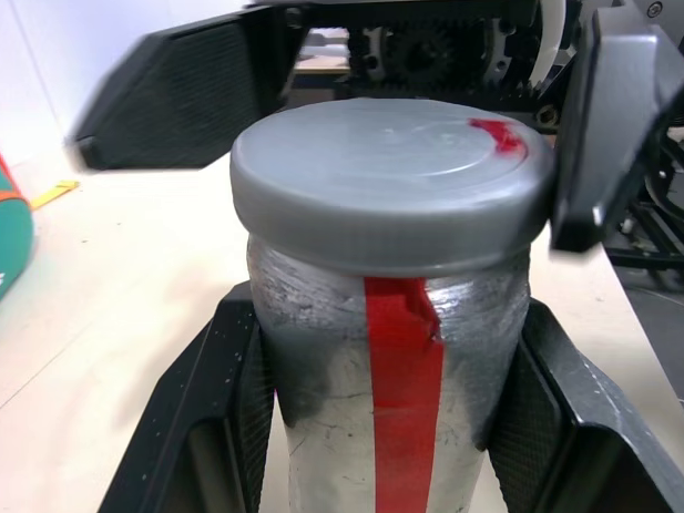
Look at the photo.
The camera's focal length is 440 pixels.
Please identify which of pixel (478, 36) and the jar @ (396, 413) is nearest the camera.
[A] the jar @ (396, 413) [B] pixel (478, 36)
Answer: A
Need the closer of the grey lid @ (385, 182) and pixel (370, 60) to the camera.
[A] the grey lid @ (385, 182) [B] pixel (370, 60)
Answer: A
What distance is there between the jar @ (396, 413) and the grey lid @ (385, 182)?
[A] 6.4 centimetres [B] 23.1 centimetres [C] 12.2 centimetres [D] 3.4 centimetres
Answer: D
between pixel (496, 314) and pixel (48, 464) which is further from camera
[A] pixel (48, 464) [B] pixel (496, 314)
Answer: A
Distance of pixel (560, 51) from the lens?
[A] 5.0 centimetres [B] 11.0 centimetres
Answer: B
Judging from the image, how far is pixel (404, 357) from pixel (560, 51)?
[A] 9.5 centimetres [B] 5.3 centimetres [C] 17.2 centimetres
Answer: A
What is the distance between the camera and pixel (412, 164)?
[A] 0.8 centimetres [B] 6.2 centimetres [C] 1.6 centimetres [D] 3.2 centimetres
Answer: B
Where along the depth axis is pixel (404, 357), counting from the camera?
[A] 1.3 centimetres [B] 12.8 centimetres [C] 2.7 centimetres [D] 5.9 centimetres
Answer: D
